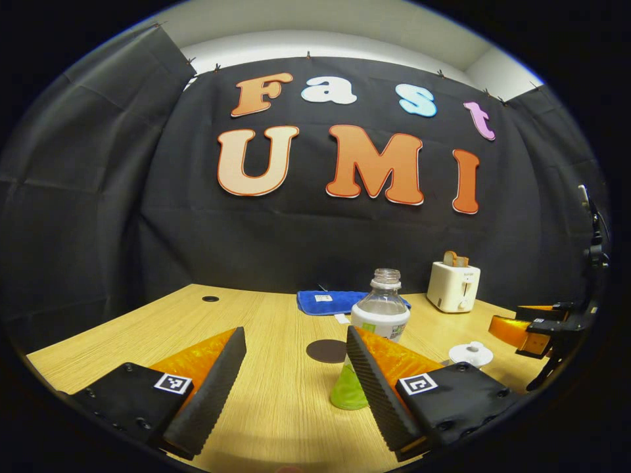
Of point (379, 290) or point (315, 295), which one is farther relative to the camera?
point (315, 295)

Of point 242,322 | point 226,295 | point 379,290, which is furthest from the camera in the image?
point 226,295

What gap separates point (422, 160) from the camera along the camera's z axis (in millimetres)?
684

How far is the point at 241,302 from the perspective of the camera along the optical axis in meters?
0.575

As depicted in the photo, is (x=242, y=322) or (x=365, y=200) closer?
(x=242, y=322)

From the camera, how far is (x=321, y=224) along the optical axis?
68.2 cm

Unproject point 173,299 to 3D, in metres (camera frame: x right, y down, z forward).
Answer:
(-0.413, 0.211, 0.490)

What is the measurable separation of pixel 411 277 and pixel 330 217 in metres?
0.392

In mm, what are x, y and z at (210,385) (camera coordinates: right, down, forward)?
(-45, 77, 63)

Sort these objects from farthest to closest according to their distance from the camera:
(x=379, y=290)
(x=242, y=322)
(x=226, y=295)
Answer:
1. (x=226, y=295)
2. (x=242, y=322)
3. (x=379, y=290)

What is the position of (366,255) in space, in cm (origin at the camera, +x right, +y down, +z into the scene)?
(17.3, 7.3, 69.2)

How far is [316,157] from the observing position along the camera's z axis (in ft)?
2.202

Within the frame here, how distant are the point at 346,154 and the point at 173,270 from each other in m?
0.783

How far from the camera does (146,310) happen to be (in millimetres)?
368

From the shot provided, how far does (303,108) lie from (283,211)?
0.472 metres

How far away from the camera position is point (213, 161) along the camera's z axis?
2.150ft

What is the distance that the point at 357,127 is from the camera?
2.172ft

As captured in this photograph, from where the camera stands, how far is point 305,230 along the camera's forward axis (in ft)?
2.235

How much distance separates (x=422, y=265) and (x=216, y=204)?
782 millimetres

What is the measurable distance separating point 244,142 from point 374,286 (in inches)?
28.00

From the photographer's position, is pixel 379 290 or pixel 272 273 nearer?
pixel 379 290

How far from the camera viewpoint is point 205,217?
0.653 m

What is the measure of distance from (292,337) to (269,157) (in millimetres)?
628
